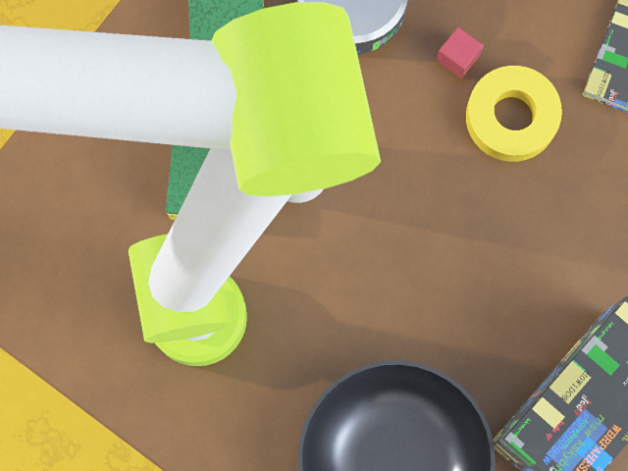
Give me the range from the camera to point (x=350, y=88). No need to be exact.
=> 52 cm.
Give me the range from the camera to the cube at (x=459, y=52). No need to be exact.
=> 104 cm.
Give me the range from the camera to point (x=375, y=301). No need to be exact.
=> 103 cm.
Give me the range from the camera to point (x=220, y=367). No need to be exact.
=> 102 cm.
Give me the range from the camera to point (x=251, y=147). No need to be exact.
=> 51 cm.
Give me the range from the camera to point (x=459, y=340). No need to be exact.
=> 102 cm.
Camera-to-point (x=482, y=457) range? No need to be exact.
=> 97 cm.
